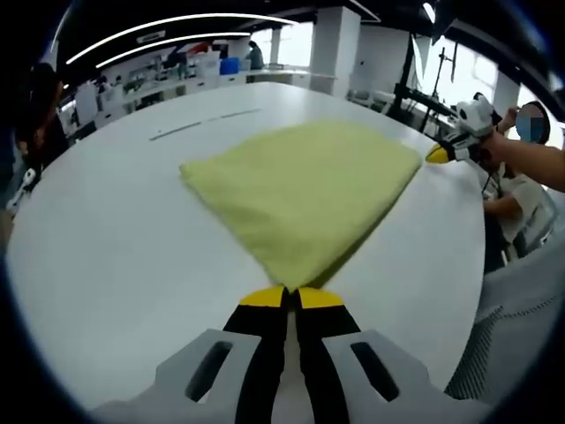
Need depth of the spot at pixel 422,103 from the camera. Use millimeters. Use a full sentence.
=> The depth of the spot at pixel 422,103 is 556 mm.
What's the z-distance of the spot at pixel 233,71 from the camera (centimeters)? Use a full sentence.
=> In this image, the depth of the spot at pixel 233,71 is roughly 193.8 cm.
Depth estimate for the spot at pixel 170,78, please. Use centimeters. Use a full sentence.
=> The range from the camera to the spot at pixel 170,78 is 364.2 cm.
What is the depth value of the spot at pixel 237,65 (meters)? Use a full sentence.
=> The range from the camera to the spot at pixel 237,65 is 1.926 m.
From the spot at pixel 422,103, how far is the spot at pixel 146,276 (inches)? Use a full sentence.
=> The vector from the spot at pixel 422,103 to the spot at pixel 146,276 has a length of 37.7 in.
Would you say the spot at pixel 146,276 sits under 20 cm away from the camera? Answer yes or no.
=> Yes
